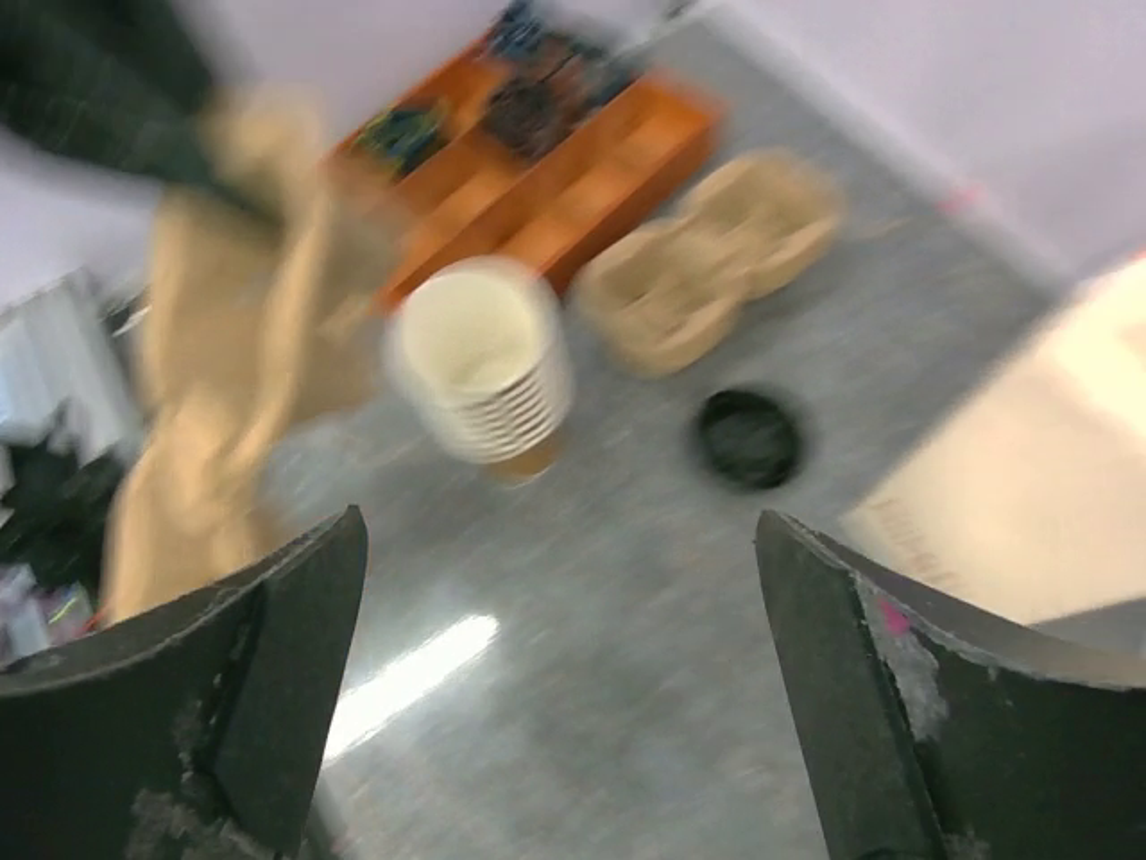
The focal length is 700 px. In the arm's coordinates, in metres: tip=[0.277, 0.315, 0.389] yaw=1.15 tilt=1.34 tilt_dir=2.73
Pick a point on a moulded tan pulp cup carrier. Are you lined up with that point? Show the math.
Moulded tan pulp cup carrier: pixel (296, 300)
Where the gripper would land, going straight down: (598, 708)
Gap right in the image ≈ -0.062 m
Gap up in the image ≈ 0.055 m
Image right, in the arm's axes = (cos(yaw), sin(yaw)) = (cos(1.15), sin(1.15)) = (0.408, 0.913)
Image up, in the arm's axes = (-sin(yaw), cos(yaw)) = (-0.913, 0.408)
Move = gap right × image right + gap up × image up = -0.062 × (0.408, 0.913) + 0.055 × (-0.913, 0.408) = (-0.076, -0.034) m
Target = tip + move = (0.277, 0.315) + (-0.076, -0.034) = (0.201, 0.281) m
Distance to move = √((-0.076)² + (-0.034)²) = 0.083 m
Lined up (within 0.02 m)? 0.083 ≥ 0.02, so no
